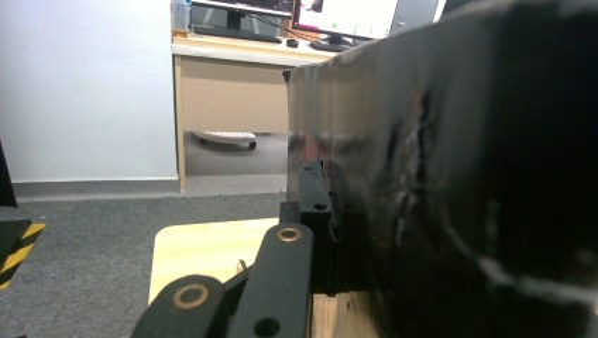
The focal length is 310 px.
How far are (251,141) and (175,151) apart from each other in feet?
2.128

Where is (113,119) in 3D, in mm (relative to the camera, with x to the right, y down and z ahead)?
(-804, -217, 1315)

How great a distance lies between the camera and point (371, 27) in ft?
5.768

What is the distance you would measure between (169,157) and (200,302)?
1.547 m

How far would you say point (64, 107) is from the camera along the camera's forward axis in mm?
1240

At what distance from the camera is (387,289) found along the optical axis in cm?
6.6

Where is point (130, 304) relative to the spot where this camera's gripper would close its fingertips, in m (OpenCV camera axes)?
(-0.555, 0.432, 0.867)

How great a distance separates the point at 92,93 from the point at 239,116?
2.014 ft

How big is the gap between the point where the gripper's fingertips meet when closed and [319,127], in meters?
0.026

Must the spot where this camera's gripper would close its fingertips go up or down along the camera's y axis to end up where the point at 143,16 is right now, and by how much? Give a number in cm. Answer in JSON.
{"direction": "up", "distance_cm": 59.8}

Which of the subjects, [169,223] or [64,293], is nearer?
[64,293]

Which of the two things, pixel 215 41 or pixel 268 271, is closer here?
pixel 268 271

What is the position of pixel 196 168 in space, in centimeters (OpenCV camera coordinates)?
(-59.2, -0.5, 176.2)

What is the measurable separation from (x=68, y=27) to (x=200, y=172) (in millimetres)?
869

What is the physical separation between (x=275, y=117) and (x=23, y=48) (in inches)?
39.90

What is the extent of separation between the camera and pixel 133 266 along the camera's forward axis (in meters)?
1.112

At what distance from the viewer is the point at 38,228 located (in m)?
1.200

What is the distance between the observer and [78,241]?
1173 mm

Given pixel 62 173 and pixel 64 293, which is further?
pixel 62 173

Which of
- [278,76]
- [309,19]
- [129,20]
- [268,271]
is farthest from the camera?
[309,19]

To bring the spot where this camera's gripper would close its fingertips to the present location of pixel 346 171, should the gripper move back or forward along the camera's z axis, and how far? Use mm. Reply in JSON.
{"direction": "back", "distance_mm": 27}

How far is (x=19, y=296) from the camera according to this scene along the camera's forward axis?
0.951m

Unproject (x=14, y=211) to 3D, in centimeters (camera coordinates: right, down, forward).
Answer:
(-117.9, 17.8, 125.9)

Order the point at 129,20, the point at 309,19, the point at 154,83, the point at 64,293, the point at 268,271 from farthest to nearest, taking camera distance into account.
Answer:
1. the point at 309,19
2. the point at 154,83
3. the point at 129,20
4. the point at 64,293
5. the point at 268,271

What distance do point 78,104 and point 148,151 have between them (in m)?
0.328

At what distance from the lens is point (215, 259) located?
16.48 inches

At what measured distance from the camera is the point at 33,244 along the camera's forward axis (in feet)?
3.718
